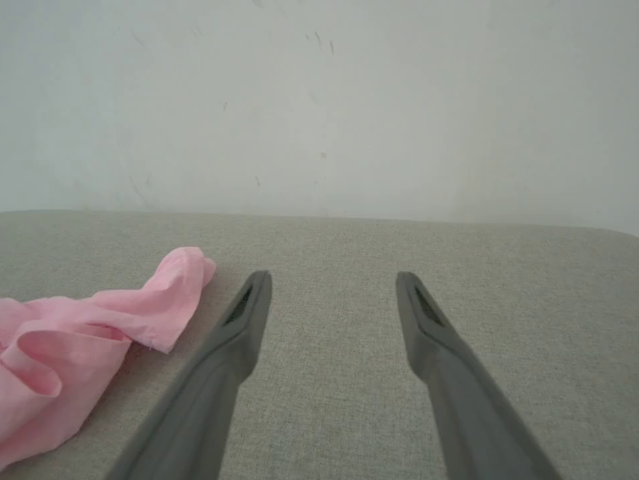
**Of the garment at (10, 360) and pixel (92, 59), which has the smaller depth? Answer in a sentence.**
The nearer to the camera, of the garment at (10, 360) and pixel (92, 59), is the garment at (10, 360).

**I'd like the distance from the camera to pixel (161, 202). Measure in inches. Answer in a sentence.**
Measured from the camera, pixel (161, 202) is 26.9in away.

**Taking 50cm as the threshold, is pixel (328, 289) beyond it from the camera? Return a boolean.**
False

